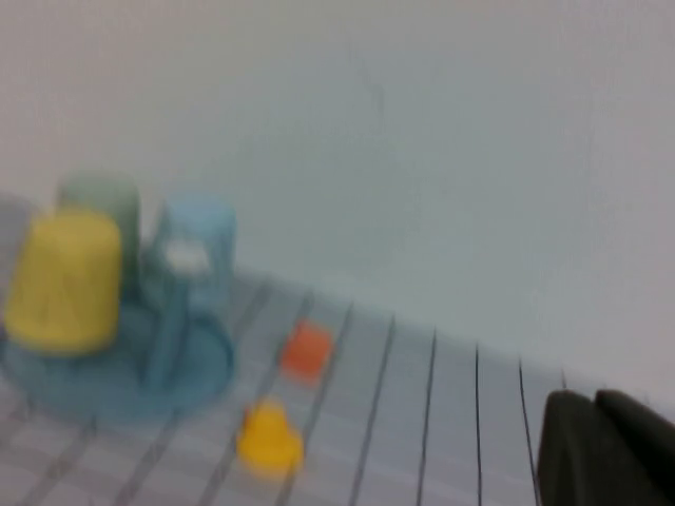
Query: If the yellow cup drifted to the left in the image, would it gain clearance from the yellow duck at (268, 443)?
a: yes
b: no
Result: a
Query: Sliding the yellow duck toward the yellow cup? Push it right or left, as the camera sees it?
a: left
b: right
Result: a
